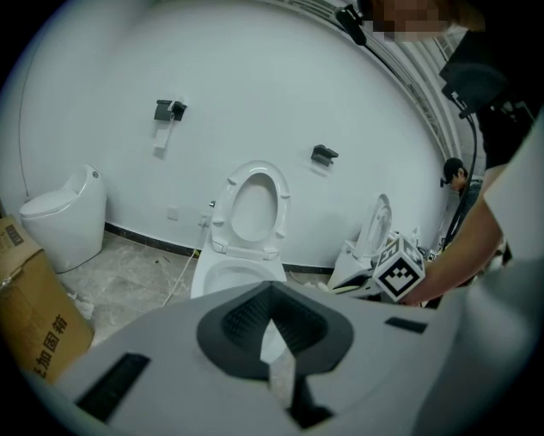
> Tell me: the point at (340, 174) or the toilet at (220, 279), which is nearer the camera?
The toilet at (220, 279).
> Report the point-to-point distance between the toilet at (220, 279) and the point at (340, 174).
45.6 inches.
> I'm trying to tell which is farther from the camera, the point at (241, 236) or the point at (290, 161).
The point at (290, 161).
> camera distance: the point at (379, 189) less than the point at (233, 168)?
No.
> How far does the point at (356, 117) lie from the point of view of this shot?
34.1 inches.
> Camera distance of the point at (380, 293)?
6.6 inches.
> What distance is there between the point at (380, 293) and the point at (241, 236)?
20.8 inches.
